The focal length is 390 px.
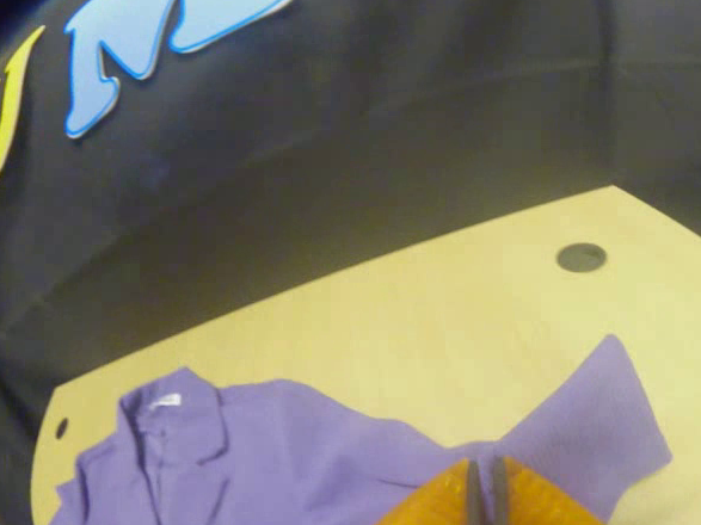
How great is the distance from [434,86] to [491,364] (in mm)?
345

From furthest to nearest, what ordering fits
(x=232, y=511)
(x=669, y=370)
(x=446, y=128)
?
(x=446, y=128) → (x=232, y=511) → (x=669, y=370)

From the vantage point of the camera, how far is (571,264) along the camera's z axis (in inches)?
12.94

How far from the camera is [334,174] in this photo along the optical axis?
452 mm

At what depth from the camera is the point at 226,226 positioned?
481 millimetres

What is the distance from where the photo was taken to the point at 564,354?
24.4 cm

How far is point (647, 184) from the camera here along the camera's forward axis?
42.1 centimetres

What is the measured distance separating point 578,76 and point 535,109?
3.17 inches

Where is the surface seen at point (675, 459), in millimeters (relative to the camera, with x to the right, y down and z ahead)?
(180, 133, 134)

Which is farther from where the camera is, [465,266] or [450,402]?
[465,266]

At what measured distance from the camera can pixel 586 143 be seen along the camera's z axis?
16.57 inches

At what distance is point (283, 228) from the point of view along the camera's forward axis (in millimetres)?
488

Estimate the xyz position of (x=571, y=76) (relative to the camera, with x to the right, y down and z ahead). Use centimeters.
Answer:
(24.7, -27.9, 37.4)

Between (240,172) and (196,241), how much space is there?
0.123m

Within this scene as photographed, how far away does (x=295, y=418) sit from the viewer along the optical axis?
0.951ft

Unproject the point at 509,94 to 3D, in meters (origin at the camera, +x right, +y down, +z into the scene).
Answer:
(0.171, -0.237, 0.397)

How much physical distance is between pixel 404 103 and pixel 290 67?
140 millimetres

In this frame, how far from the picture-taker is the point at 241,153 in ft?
1.408

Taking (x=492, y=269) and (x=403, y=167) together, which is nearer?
(x=492, y=269)

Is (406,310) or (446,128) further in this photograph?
(446,128)

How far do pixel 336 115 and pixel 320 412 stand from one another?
0.343 meters

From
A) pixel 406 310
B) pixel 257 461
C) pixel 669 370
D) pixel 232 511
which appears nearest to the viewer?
pixel 669 370

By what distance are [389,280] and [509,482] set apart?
326mm
